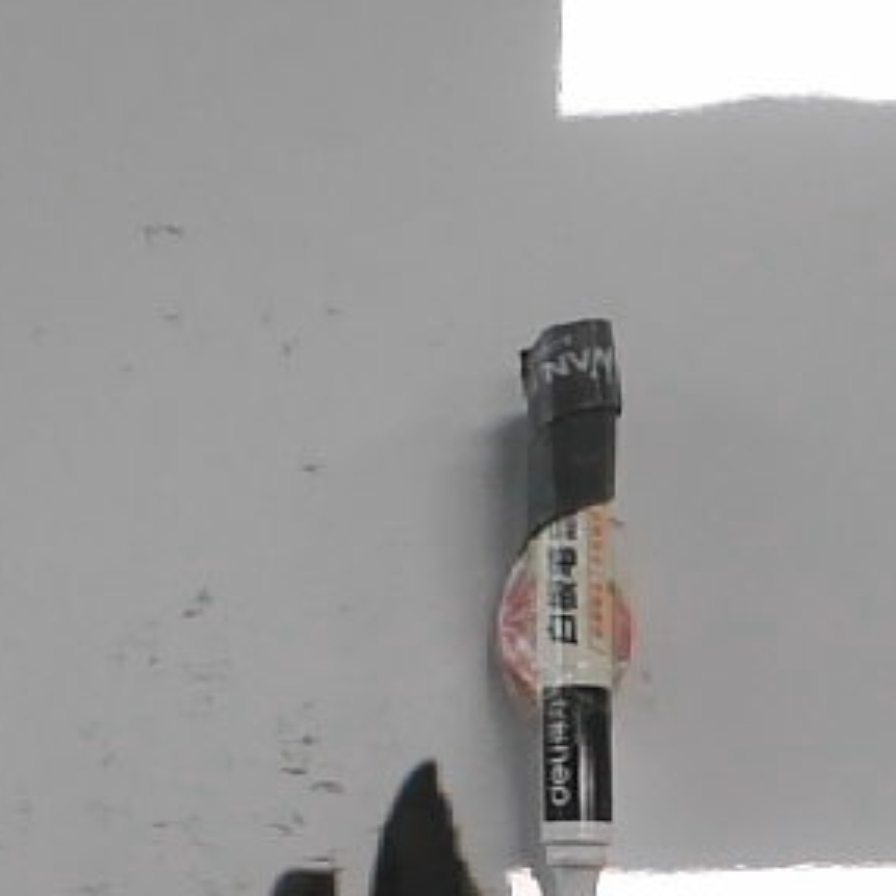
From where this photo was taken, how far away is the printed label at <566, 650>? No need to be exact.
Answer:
Around 0.31 m
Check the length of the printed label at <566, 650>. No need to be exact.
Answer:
Around 0.03 m
